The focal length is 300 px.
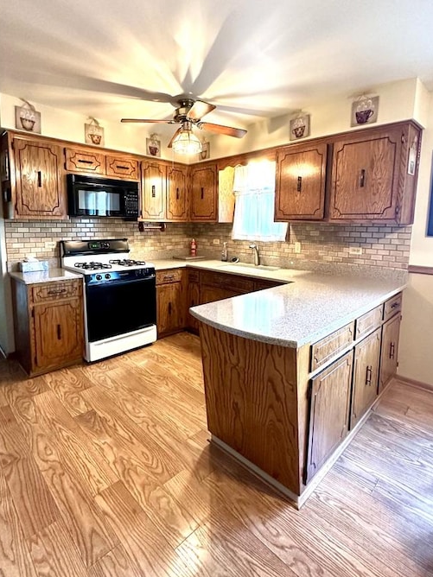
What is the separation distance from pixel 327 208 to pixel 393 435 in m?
1.85

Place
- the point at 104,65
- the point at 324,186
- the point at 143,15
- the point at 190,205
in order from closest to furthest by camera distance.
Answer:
the point at 143,15 < the point at 104,65 < the point at 324,186 < the point at 190,205

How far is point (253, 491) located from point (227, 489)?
0.14 m

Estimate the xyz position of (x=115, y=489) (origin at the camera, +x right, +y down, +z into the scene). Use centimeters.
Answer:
(-55, 107, 174)

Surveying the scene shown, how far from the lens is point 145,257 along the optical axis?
408cm

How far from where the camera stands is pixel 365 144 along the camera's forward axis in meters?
2.41

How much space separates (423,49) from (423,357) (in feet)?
7.82

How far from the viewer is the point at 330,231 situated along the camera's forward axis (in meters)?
3.03

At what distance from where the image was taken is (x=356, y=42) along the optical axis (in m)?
1.70

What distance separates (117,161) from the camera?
3.28 metres

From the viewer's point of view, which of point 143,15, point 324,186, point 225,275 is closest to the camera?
point 143,15

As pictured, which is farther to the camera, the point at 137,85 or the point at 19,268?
the point at 19,268

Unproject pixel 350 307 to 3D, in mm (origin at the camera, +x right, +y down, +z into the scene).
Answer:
(816, 101, 1838)

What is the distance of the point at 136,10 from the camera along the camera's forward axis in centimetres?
141

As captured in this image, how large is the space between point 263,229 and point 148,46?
2250 mm

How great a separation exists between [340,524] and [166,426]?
3.84 feet

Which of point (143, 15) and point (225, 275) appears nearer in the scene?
point (143, 15)

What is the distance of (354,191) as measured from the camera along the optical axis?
8.24ft

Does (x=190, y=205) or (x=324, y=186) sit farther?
(x=190, y=205)

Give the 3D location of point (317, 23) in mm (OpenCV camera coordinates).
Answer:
(571, -1502, 1520)

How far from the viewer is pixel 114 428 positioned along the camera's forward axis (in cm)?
220

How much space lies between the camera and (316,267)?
3.19 meters

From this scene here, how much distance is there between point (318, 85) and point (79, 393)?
3265mm
